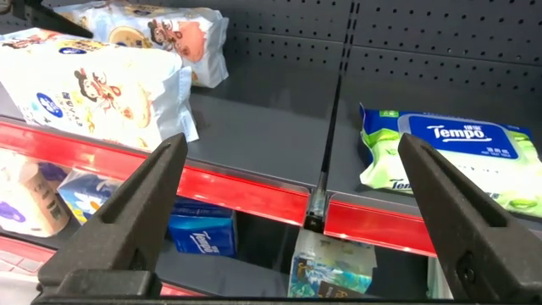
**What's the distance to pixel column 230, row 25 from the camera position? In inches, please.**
The camera is 21 in from pixel column 230, row 25.

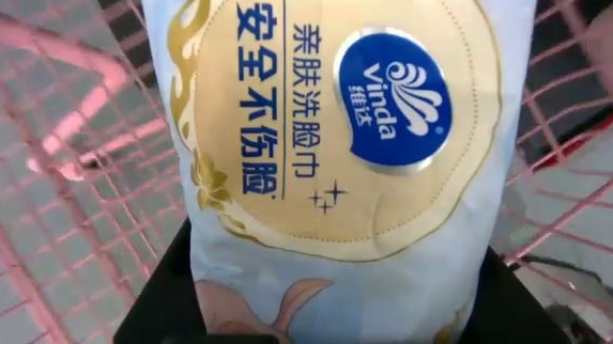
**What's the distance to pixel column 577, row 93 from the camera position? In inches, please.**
The camera is 14 in from pixel column 577, row 93.

